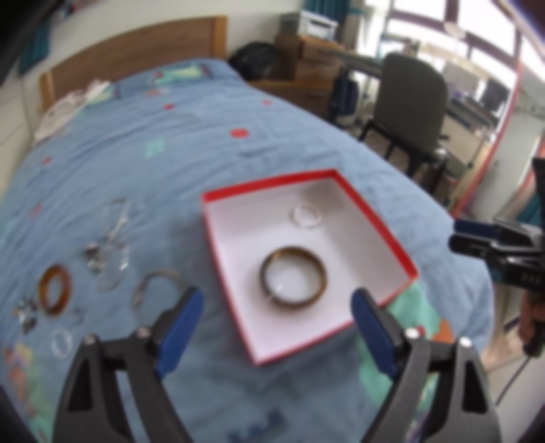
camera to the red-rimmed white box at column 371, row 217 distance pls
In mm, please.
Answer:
264 mm.
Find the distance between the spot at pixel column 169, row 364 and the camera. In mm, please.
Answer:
61 mm.
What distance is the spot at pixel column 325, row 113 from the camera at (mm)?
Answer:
1699 mm.
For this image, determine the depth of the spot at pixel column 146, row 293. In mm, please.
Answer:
195 mm.
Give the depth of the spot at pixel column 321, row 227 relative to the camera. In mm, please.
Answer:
286 mm.
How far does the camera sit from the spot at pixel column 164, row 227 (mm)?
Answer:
250 mm.
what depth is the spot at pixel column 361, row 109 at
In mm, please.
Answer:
1538 mm.
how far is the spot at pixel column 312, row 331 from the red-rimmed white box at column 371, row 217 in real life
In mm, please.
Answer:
167 mm.
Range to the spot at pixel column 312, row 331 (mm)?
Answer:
198 mm.
